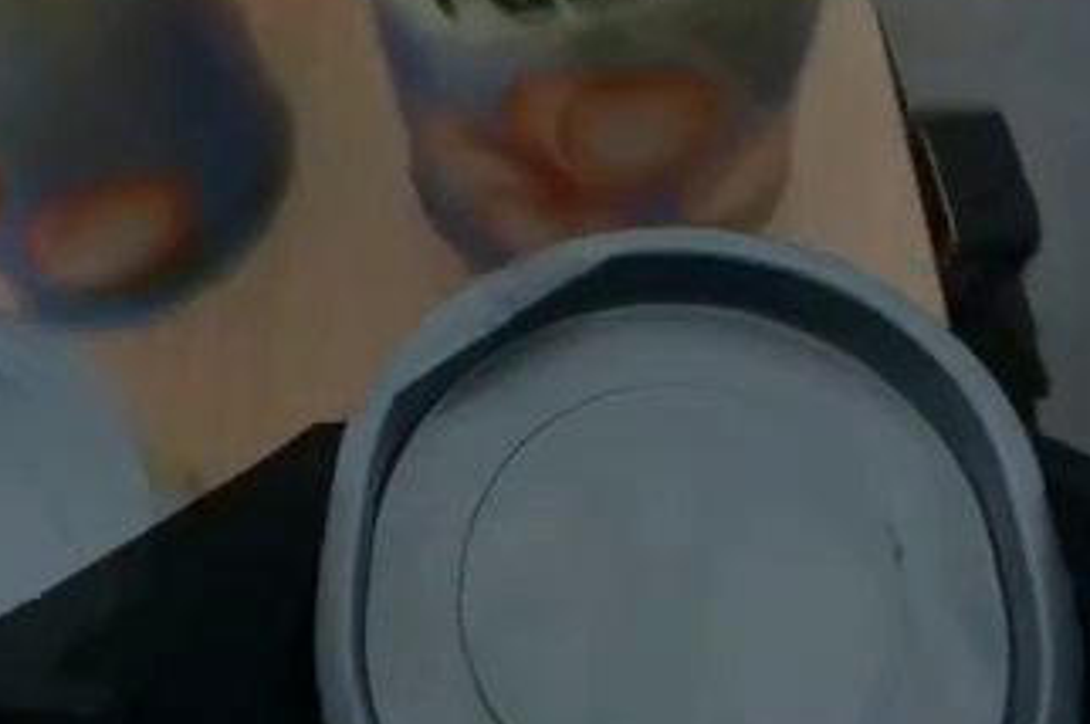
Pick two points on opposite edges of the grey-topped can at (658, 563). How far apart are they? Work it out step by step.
True size ≈ 5.9 cm
Endpoints: (326, 563), (1057, 563)
Size in pixels = 1057 - 326 = 731 px
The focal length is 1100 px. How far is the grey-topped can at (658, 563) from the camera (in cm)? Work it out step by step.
Depth = focal length * true size / size in pixels = 1100 * 5.9 / 731 = 8.9 cm
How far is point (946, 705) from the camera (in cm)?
8.8
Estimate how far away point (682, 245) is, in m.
0.102
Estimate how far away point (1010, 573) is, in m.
0.091
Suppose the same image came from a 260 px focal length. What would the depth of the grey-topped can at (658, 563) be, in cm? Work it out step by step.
Depth = focal length * true size / size in pixels = 260 * 5.9 / 731 = 2.1 cm
